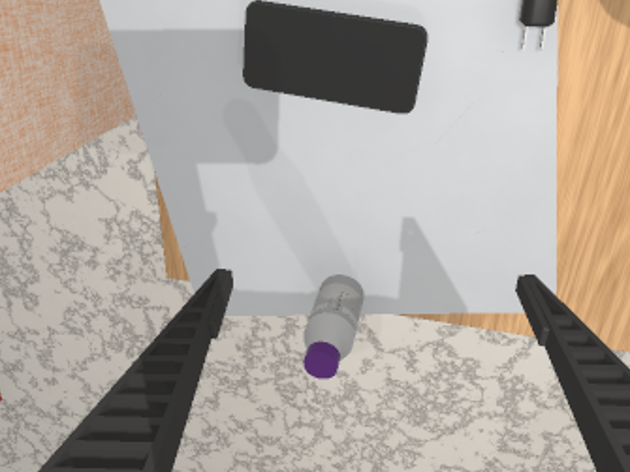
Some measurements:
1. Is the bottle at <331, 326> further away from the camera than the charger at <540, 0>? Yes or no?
yes
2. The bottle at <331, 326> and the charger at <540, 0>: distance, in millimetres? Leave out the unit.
305
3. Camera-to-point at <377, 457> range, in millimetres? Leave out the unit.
1581
